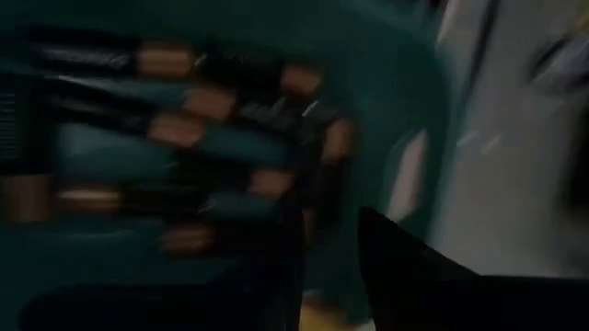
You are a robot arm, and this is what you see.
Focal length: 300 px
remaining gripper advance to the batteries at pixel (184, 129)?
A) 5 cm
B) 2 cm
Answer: B) 2 cm
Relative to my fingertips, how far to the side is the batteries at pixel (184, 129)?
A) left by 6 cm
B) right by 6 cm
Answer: A) left by 6 cm
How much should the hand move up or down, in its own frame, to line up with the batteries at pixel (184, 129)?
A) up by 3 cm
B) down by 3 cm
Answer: A) up by 3 cm
